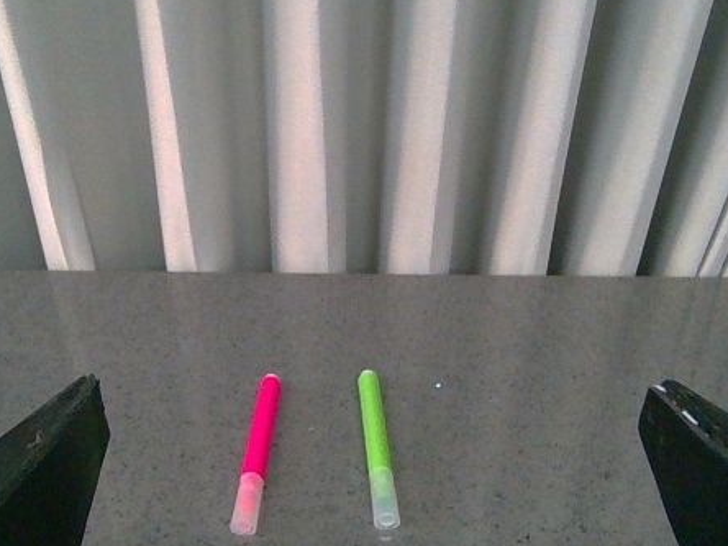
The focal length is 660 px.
how do i move the hand so it points straight at the pink pen, left/right and up/down
Report lengths in centimeters. Digits only. Positive means right and up.
[-4, -26]
In the wrist-mounted camera's picture, how far above or below the tool's aim does the green marker appear in centimeters? Digits only. Count up as positive.
-26
how far ahead of the gripper tips is the green marker along its axis
Report lengths in centimeters. Digits only.
23
